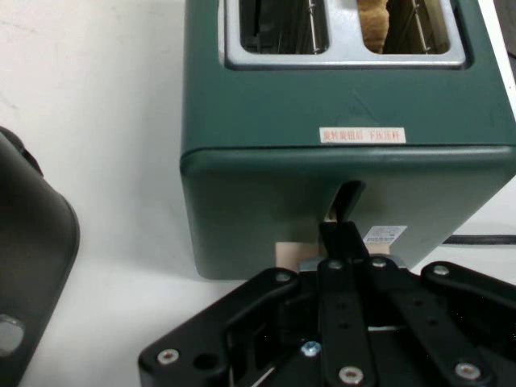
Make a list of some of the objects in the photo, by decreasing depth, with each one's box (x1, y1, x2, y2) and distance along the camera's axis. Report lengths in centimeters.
1. black plastic object: [0, 128, 79, 387], 25.5 cm
2. green toaster: [181, 0, 516, 279], 17.5 cm

